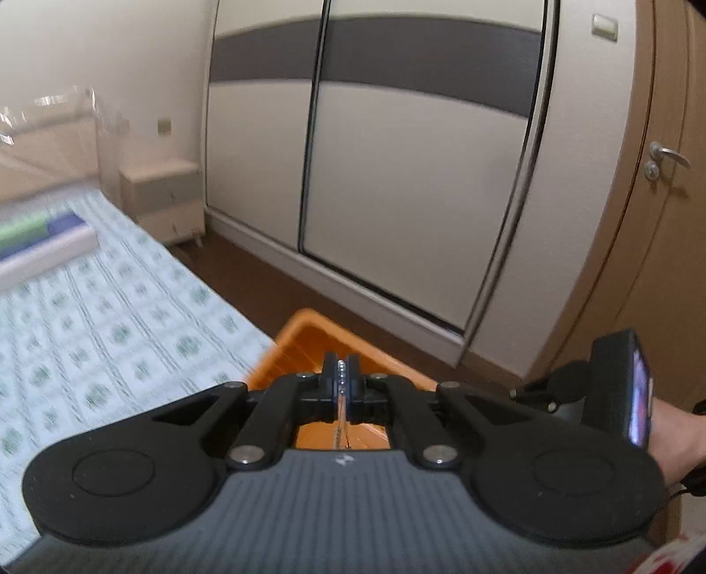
### Estimate how far from the lens the point at (519, 211) is. I need it in metres.
0.918 m.

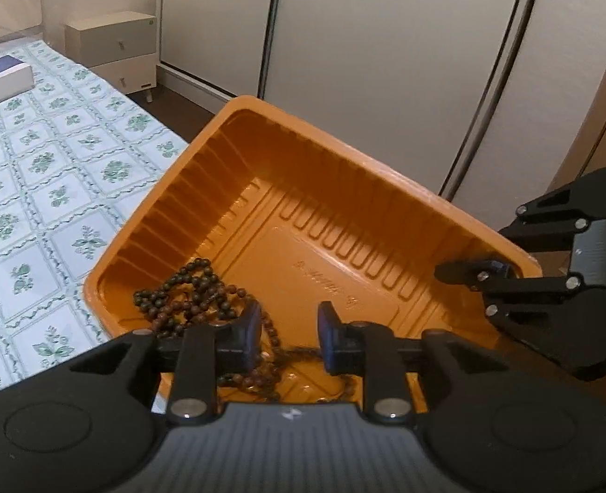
### Estimate how far from the lens the white nightstand near (114, 50) is. I need it in metres.
1.230 m.

